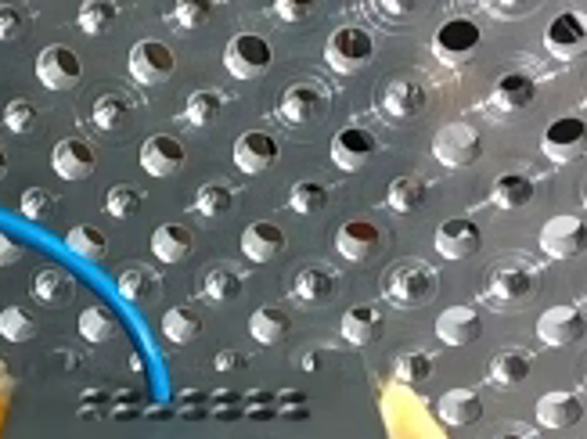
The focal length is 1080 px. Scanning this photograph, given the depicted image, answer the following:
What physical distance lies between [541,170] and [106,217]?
91 mm

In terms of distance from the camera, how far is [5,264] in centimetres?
24.3

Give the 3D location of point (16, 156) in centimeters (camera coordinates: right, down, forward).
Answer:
(-6.0, -1.4, 23.3)

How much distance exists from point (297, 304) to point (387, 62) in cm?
5.6

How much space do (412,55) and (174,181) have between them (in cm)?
5.5

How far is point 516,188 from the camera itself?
0.731 ft

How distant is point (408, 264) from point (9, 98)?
92mm

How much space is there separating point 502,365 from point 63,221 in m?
0.101

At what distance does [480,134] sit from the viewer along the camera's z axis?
0.219 meters

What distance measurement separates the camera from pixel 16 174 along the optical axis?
234 millimetres

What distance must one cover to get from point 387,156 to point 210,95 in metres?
0.038

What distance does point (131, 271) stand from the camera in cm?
24.0

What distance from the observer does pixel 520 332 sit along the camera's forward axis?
234mm

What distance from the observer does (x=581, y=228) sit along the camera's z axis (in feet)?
0.735

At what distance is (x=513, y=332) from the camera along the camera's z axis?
0.769ft

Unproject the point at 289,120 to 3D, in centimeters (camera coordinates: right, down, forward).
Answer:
(-0.1, -2.0, 22.3)

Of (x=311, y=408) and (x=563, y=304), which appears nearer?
(x=311, y=408)

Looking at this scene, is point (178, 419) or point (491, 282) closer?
point (178, 419)

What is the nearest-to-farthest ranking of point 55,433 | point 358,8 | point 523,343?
point 55,433 → point 358,8 → point 523,343

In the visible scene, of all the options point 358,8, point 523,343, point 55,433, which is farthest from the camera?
point 523,343

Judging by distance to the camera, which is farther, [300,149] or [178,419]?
[300,149]

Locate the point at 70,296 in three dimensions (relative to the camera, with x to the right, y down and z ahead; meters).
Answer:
(-0.051, 0.018, 0.245)

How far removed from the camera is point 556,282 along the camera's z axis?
0.229 meters
